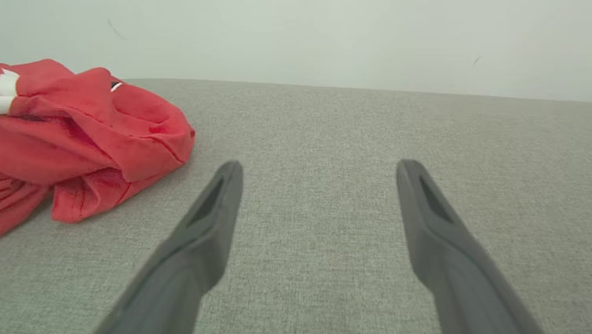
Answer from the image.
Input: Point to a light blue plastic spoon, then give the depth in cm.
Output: no light blue plastic spoon in view
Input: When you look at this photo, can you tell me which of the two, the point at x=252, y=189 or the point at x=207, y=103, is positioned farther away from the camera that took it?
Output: point at x=207, y=103
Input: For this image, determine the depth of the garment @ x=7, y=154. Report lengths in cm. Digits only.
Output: 23.2
